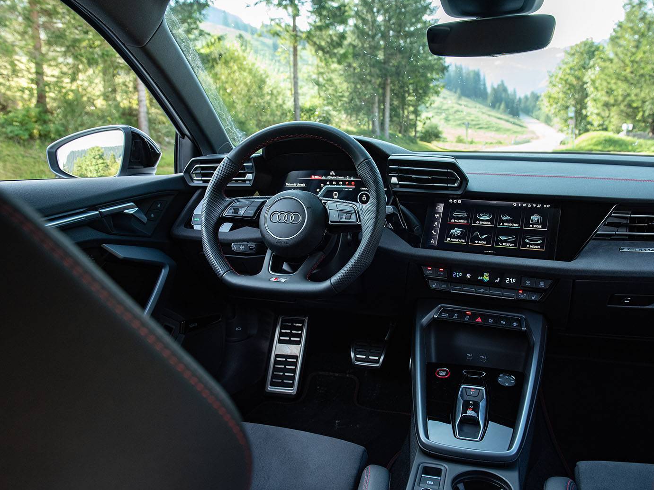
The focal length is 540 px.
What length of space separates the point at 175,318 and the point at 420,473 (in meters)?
1.38

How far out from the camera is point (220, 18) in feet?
9.59

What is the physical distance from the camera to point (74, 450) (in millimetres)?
674

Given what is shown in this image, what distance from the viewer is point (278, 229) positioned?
2060 mm

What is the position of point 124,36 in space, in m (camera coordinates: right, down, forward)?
(-0.88, -0.90, 2.35)

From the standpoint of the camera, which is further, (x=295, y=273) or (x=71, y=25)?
(x=71, y=25)

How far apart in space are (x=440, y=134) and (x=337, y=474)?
1717mm

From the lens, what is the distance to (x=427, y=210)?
2.45 metres

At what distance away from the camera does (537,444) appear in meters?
2.39

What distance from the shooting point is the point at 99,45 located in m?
2.68

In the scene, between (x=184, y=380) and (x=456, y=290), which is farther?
(x=456, y=290)

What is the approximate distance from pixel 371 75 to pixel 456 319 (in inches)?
51.7

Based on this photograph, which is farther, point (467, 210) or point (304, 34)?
point (304, 34)

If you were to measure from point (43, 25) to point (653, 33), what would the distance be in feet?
10.4

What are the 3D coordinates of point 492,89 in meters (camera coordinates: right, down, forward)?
(0.81, -0.76, 2.60)

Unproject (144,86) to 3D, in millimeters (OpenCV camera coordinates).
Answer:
(-912, -791, 2706)

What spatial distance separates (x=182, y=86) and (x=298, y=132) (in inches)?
35.1

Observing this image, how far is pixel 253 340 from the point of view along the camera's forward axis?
3.12 metres

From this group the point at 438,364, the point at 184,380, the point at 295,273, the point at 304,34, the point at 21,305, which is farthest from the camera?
the point at 304,34

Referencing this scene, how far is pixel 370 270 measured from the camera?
2.55 m

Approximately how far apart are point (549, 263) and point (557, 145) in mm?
736

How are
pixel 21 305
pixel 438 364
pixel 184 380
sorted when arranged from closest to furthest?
1. pixel 21 305
2. pixel 184 380
3. pixel 438 364

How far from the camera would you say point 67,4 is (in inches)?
87.6
